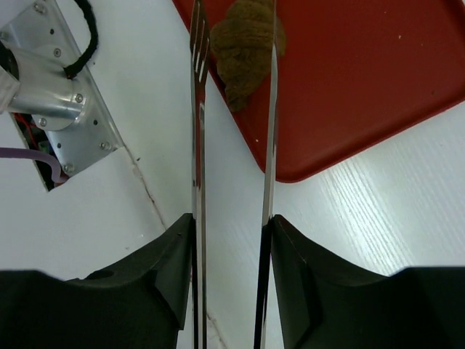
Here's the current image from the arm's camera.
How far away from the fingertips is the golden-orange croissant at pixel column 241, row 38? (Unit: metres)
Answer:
0.172m
